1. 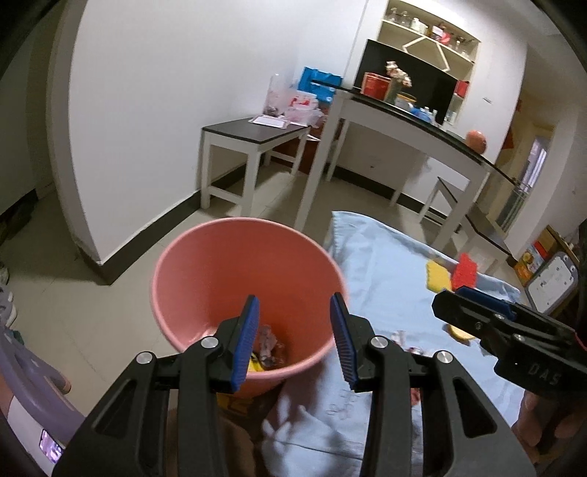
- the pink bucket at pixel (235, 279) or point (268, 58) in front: the pink bucket at pixel (235, 279)
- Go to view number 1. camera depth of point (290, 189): 157.2 centimetres
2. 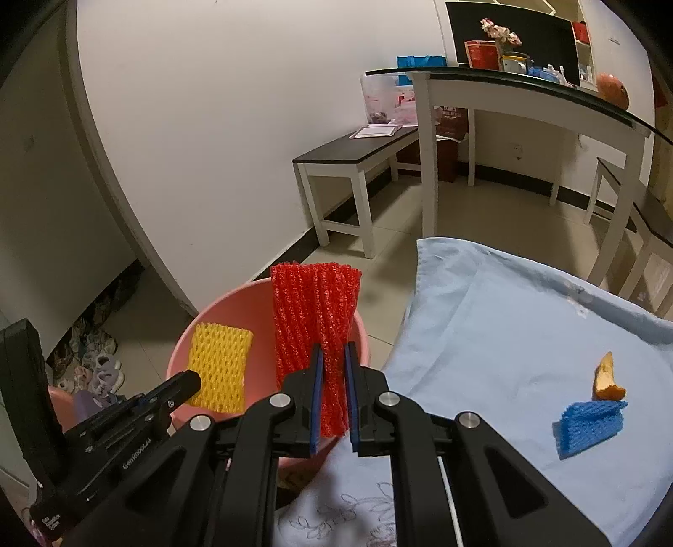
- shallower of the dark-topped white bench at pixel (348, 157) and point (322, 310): point (322, 310)
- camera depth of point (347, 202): 136.5 centimetres
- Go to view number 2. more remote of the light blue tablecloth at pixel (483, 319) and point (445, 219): point (445, 219)
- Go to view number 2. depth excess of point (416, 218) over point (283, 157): 36.7 centimetres
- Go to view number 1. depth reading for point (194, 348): 7.0 centimetres
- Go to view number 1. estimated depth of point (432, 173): 166.3 centimetres
